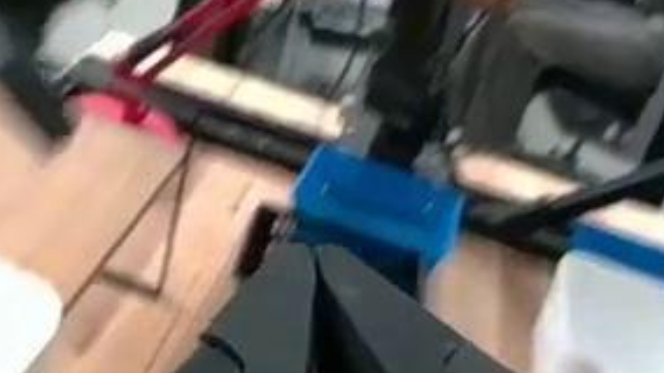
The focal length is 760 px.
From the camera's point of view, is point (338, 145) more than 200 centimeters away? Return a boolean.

false

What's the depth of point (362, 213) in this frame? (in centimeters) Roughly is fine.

I'd say 74 centimeters.

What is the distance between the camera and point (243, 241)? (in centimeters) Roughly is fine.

It's 67 centimeters away.

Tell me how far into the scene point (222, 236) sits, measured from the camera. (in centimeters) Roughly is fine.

Depth: 73 centimeters.

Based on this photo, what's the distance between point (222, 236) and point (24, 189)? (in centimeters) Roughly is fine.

It's about 28 centimeters.

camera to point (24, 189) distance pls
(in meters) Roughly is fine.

Approximately 0.47 meters.

